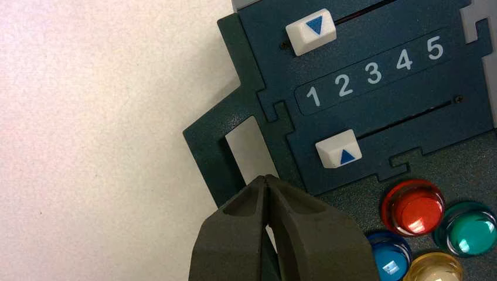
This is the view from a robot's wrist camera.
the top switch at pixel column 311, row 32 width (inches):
0.7
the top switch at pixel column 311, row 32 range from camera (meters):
0.102
